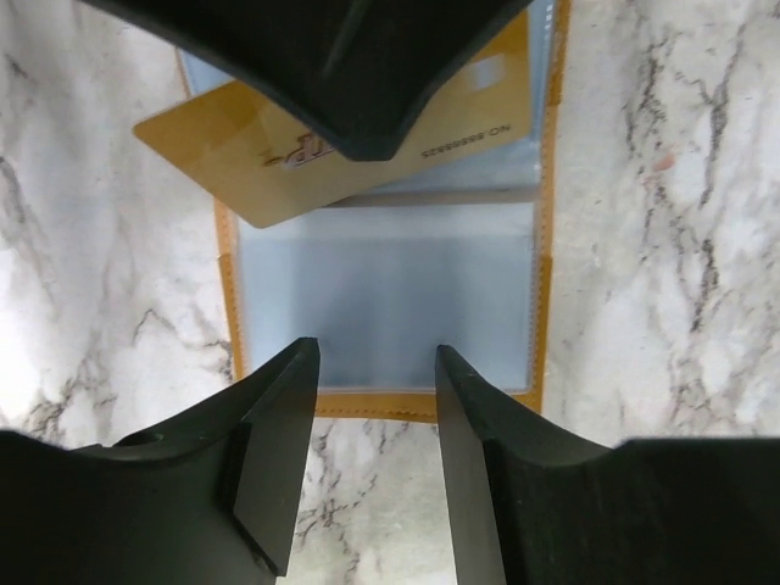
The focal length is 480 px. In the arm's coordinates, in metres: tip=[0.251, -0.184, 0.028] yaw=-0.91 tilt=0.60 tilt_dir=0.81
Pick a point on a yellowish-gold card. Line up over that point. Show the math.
Yellowish-gold card: at (228, 137)
Going straight down, the gripper lands at: (379, 341)
Gap right in the image ≈ -0.032 m
Gap up in the image ≈ 0.065 m
Image right, in the arm's axes = (cos(yaw), sin(yaw)) = (cos(-0.91), sin(-0.91)) = (0.614, -0.790)
Image up, in the arm's axes = (-sin(yaw), cos(yaw)) = (0.790, 0.614)
Move = gap right × image right + gap up × image up = -0.032 × (0.614, -0.790) + 0.065 × (0.790, 0.614) = (0.032, 0.065) m
Target = tip + move = (0.251, -0.184) + (0.032, 0.065) = (0.283, -0.119) m
Distance to move = √(0.032² + 0.065²) = 0.072 m
Lined up to begin with (within 0.02 m)? 0.072 ≥ 0.02, so no
